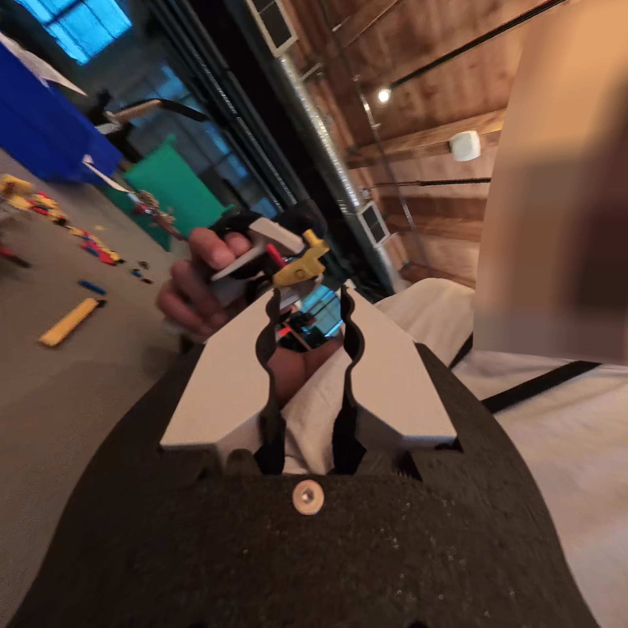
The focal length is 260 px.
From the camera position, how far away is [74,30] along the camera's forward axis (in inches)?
168.57

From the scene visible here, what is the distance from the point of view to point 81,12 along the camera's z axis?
13.999 ft

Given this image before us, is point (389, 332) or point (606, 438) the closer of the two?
point (389, 332)

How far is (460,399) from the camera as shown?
0.241 feet

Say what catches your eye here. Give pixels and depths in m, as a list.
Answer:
- yellow strip [68, 321]: 0.198 m
- blue bin [41, 136]: 0.363 m

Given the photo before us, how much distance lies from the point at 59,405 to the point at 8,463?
0.042 m

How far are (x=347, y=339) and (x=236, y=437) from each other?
0.061 meters

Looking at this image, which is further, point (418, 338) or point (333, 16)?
point (333, 16)

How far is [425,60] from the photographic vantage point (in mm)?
2553

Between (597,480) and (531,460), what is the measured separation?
0.127 feet

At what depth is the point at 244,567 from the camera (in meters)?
0.041

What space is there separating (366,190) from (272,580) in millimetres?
5010

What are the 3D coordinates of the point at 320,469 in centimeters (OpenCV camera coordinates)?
(0.7, 18.1, 30.7)

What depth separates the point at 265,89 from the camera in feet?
14.628

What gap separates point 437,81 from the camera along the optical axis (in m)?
2.608

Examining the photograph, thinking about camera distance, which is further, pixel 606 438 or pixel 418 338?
pixel 418 338

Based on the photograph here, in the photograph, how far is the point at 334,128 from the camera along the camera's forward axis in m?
4.039

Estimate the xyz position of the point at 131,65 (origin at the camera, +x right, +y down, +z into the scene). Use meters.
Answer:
(-3.325, -4.536, 4.804)
